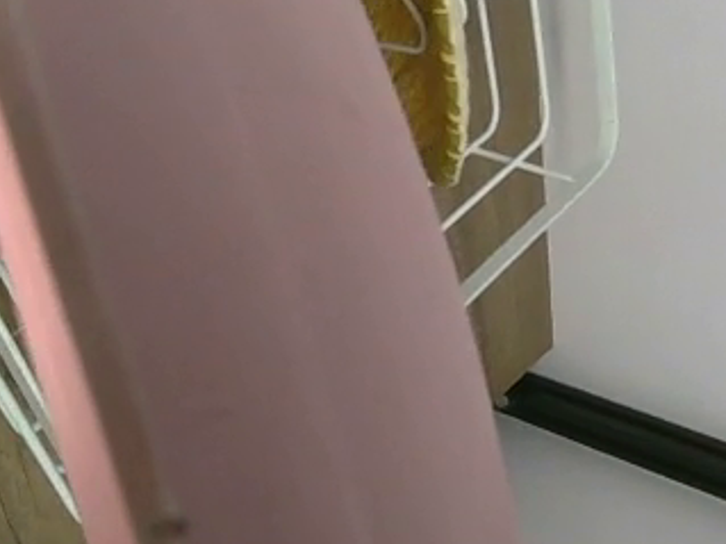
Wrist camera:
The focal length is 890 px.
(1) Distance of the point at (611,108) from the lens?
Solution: 56.5 cm
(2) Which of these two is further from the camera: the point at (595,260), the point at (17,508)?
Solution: The point at (595,260)
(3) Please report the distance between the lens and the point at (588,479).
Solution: 64.1 cm
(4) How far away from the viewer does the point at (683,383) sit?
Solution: 62.6 cm
